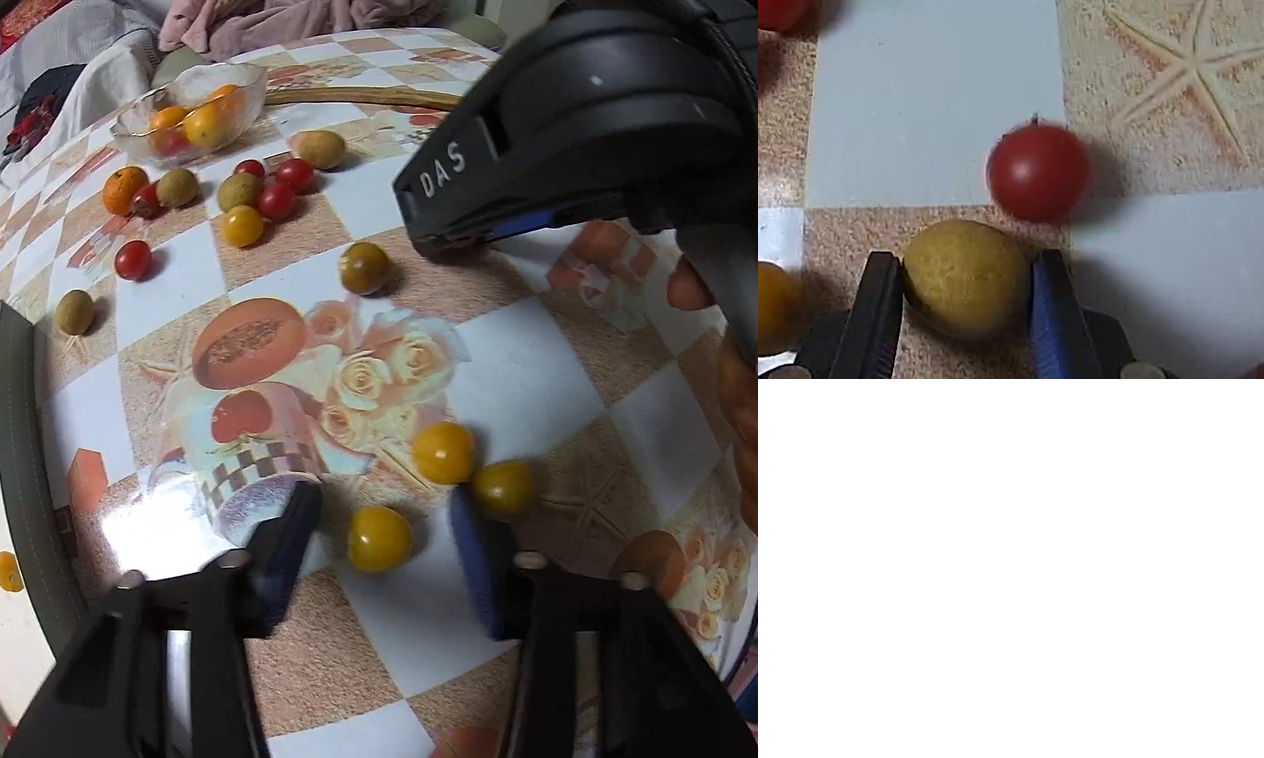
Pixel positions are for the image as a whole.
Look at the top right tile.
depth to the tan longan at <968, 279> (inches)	4.4
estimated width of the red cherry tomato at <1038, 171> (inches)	0.8
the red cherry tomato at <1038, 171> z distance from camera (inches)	4.6
